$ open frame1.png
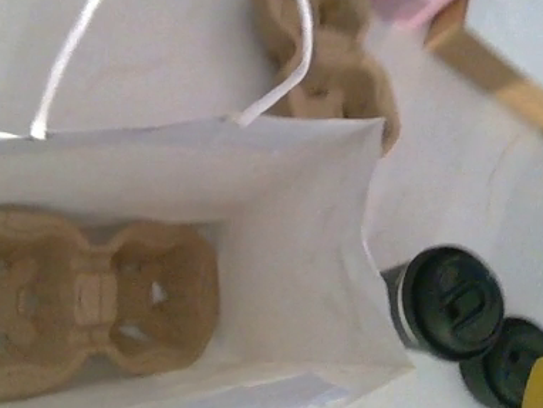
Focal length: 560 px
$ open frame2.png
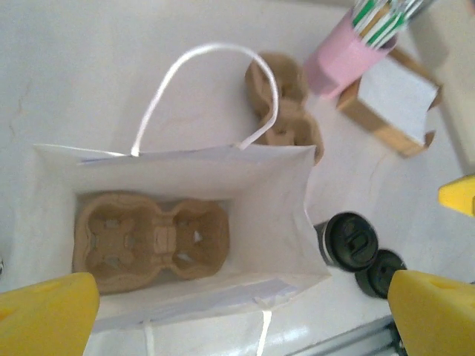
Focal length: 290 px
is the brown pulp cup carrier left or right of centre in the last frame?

left

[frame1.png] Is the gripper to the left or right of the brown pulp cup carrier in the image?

right

